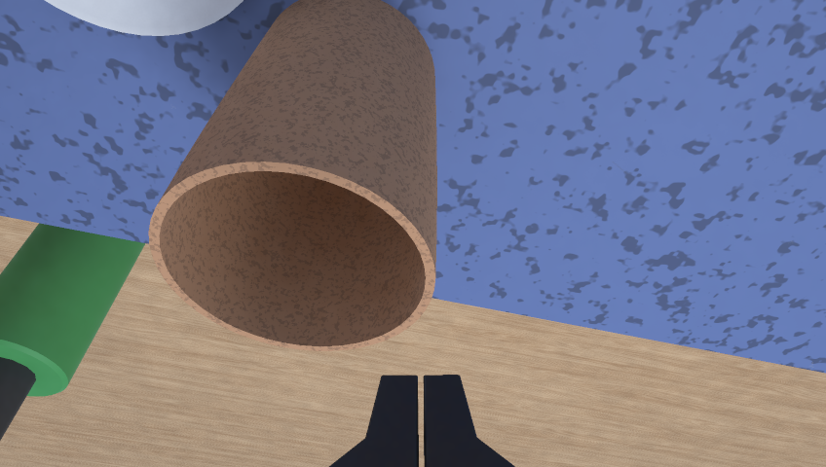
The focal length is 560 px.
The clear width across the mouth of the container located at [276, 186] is 0.08m.
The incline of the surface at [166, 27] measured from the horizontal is 28 degrees.
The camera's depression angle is 44 degrees.
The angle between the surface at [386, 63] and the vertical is 2 degrees.
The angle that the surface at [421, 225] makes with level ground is 90 degrees.
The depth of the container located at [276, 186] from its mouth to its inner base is 0.11m.
